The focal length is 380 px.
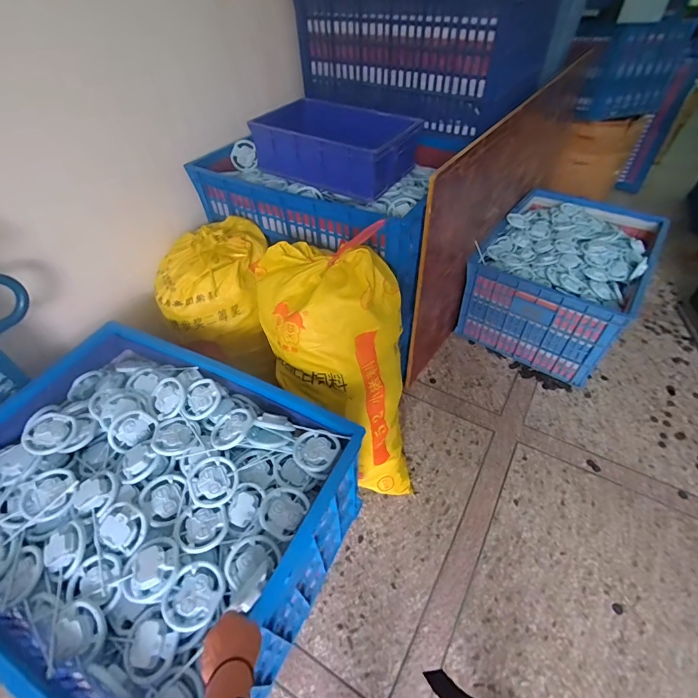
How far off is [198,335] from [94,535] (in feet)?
2.154

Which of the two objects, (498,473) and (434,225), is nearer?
(434,225)

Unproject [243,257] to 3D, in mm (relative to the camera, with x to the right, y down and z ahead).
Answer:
(-351, -306, 1249)

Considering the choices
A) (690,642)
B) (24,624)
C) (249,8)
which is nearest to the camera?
(24,624)

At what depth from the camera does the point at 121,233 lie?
141.8 cm

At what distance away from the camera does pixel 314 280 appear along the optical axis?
1056 mm

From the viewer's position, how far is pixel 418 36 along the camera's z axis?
1.263 metres

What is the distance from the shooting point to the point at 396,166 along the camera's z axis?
1222 millimetres

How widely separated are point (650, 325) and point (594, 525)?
3.634 ft

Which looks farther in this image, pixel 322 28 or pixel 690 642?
pixel 322 28

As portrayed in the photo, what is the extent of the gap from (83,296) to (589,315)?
187.5 cm

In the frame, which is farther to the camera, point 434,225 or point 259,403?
point 434,225

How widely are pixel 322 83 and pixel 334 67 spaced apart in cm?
8.6

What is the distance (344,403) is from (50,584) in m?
0.750

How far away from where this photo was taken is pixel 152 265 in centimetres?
151.9

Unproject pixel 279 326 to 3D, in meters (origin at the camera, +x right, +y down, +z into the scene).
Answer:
(-0.195, -0.062, 1.045)

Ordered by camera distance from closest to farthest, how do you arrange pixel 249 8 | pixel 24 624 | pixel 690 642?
pixel 24 624 → pixel 690 642 → pixel 249 8

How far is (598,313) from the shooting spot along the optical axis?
1426mm

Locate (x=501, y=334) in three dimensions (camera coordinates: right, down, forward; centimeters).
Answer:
(75.5, -7.1, 185.3)

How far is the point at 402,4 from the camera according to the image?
48.31 inches

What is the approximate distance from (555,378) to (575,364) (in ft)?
0.433

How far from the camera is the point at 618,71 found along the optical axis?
1837 mm

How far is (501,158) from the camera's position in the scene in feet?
4.564
